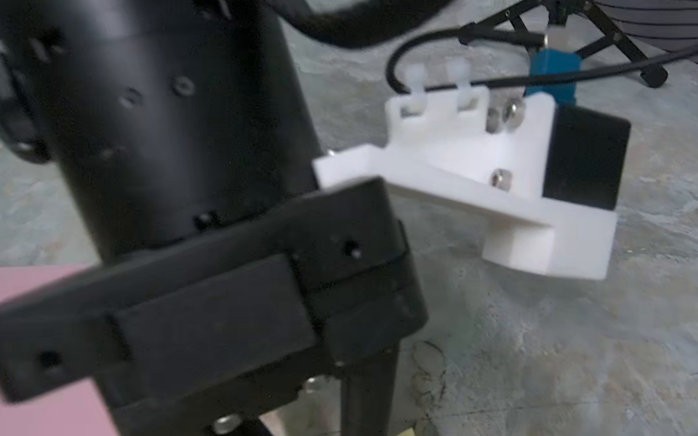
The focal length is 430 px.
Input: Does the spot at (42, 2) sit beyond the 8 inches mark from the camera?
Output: No.
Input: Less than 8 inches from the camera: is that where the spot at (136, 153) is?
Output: Yes.
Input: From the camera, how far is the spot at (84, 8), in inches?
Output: Approximately 3.6 inches.
